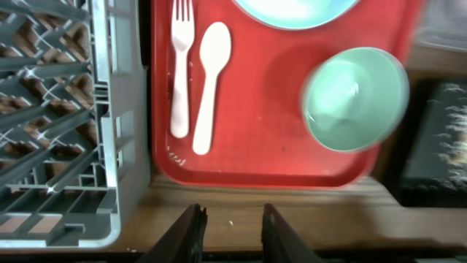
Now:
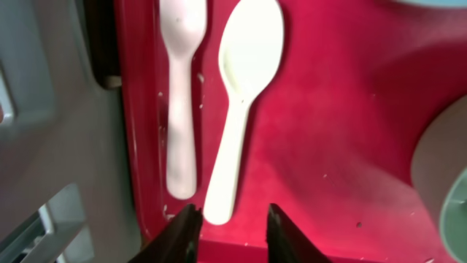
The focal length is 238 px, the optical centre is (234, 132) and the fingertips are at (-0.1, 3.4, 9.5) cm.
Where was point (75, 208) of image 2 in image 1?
[130, 125]
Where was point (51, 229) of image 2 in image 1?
[119, 133]
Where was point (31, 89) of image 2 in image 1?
[123, 59]
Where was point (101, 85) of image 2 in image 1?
[142, 67]
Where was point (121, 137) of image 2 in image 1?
[146, 98]
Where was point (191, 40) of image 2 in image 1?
[187, 44]
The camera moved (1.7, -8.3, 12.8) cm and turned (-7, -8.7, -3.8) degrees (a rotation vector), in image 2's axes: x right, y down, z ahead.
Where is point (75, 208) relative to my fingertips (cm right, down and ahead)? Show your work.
Match in image 1: (130, 125)
Lens distortion: small
Corrected for the turn = (130, 125) rotated by (7, 8.7, 3.8) degrees = (171, 91)
Disparity in y = 91 − 208 = -117 px
Pixels from centre = 91 − 132 = -41 px
Depth = (focal length × move down − pixels from centre × move ahead) ÷ disparity = (238 × (-8.3) − (-41) × 12.8) ÷ (-117) = (-1975.4 − (-524.8)) ÷ (-117) = -1450.6 ÷ (-117) = 12.4 cm
Right of the camera = (x − centre x) × depth ÷ focal length = (75 − 234) × 12.4 ÷ 238 = -8.3 cm
Down from the camera = (y − centre y) × depth ÷ focal length = (208 − 132) × 12.4 ÷ 238 = 4.0 cm
Offset = (right, down, depth) − fingertips = (-8.3, 4.0, 12.4) − (-0.1, 3.4, 9.5) = (-8.2, 0.6, 2.9) cm
Between the fingers? no
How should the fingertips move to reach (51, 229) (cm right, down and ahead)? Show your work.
Match in image 1: (119, 133)
Lens distortion: small
Corrected for the turn = (119, 133) rotated by (7, 8.7, 3.8) degrees = (161, 98)
Disparity in y = 98 − 229 = -131 px
Pixels from centre = 98 − 132 = -34 px
Depth = (focal length × move down − pixels from centre × move ahead) ÷ disparity = (238 × (-8.3) − (-34) × 12.8) ÷ (-131) = (-1975.4 − (-435.2)) ÷ (-131) = -1540.2 ÷ (-131) = 11.8 cm
Right of the camera ≈ -9.2 cm
Down from the camera ≈ 4.9 cm
Offset = (right, down, depth) − fingertips = (-9.2, 4.9, 11.8) − (-0.1, 3.4, 9.5) = (-9.1, 1.5, 2.3) cm
Between the fingers? no
